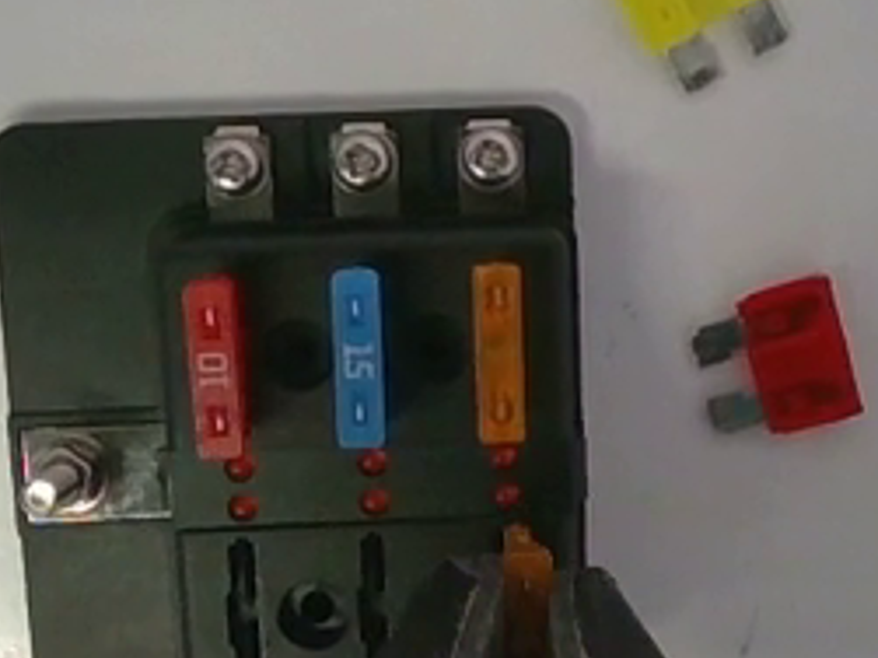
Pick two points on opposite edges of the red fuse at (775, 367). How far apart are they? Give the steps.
Actual size ≈ 1.9 cm
Edge pixels: (757, 292), (791, 432)
Size in pixels = √((791 − 757)² + (432 − 292)²) = 144 px
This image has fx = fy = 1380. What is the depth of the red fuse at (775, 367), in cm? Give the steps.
Depth = focal length × actual size / size in pixels = 1380 × 1.9 / 144 = 18.2 cm
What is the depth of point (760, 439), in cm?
18.2
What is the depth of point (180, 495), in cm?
15.8
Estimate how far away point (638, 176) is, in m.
0.176
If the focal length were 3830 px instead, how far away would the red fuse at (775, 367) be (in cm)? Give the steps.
Depth = focal length × actual size / size in pixels = 3830 × 1.9 / 144 = 50.5 cm
